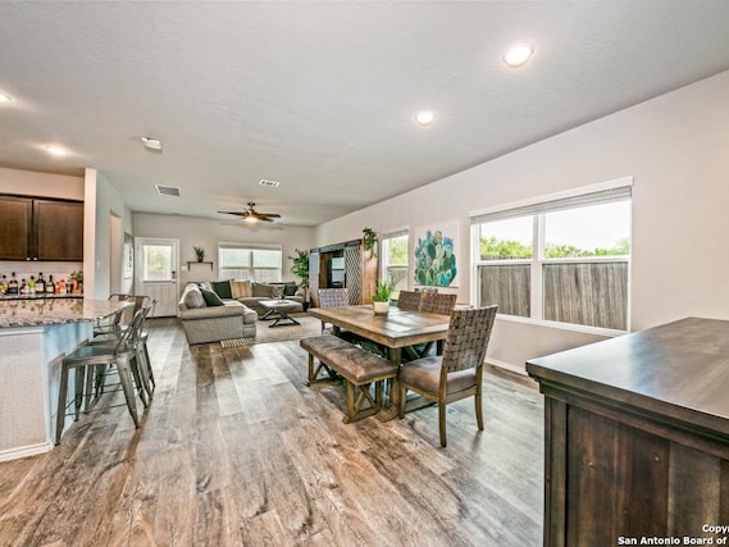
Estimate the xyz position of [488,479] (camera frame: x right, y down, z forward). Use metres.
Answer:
(0.74, 1.22, 1.71)

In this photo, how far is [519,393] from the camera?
2.83m

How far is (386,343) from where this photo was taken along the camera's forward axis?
2123mm

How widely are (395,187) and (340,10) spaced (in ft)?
11.5

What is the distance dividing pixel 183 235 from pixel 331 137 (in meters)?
6.56

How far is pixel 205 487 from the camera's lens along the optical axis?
1689mm

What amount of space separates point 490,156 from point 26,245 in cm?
632

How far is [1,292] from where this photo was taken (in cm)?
409

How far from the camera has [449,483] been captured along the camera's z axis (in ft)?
5.52

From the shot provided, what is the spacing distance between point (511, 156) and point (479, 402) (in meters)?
2.80

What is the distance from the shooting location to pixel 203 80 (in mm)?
2176

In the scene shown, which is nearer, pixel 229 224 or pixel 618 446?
pixel 618 446

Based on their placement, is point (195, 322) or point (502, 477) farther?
point (195, 322)

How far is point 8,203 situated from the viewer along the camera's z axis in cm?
407

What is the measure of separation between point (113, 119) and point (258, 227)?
6.03 m

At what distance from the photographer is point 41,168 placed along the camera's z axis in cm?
421

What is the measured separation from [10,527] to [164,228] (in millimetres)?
7510

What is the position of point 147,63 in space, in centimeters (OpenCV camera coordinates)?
(-145, -141, 201)

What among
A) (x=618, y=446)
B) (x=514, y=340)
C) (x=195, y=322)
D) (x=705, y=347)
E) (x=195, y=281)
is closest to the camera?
(x=618, y=446)

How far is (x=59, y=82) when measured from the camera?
7.37 feet

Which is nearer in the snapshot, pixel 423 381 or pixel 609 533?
pixel 609 533

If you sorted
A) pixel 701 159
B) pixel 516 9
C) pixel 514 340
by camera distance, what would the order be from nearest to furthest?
pixel 516 9
pixel 701 159
pixel 514 340

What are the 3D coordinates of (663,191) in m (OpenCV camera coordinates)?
(2.40, -0.66, 2.26)
